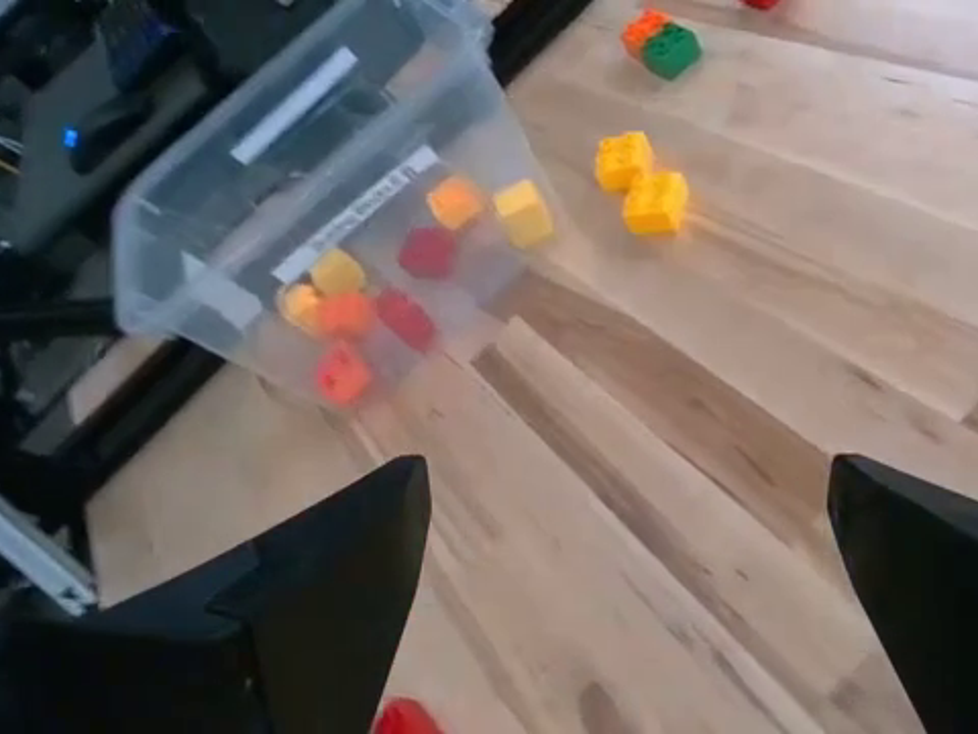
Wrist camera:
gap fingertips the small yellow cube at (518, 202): 330 millimetres
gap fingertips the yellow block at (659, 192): 325 millimetres
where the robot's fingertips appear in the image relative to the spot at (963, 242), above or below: below
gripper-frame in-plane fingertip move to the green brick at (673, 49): right 60 millimetres, up 103 millimetres
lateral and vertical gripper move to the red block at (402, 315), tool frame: left 121 millimetres, down 61 millimetres
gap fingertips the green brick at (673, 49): 449 millimetres
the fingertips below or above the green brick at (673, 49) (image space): below
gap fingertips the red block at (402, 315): 339 millimetres
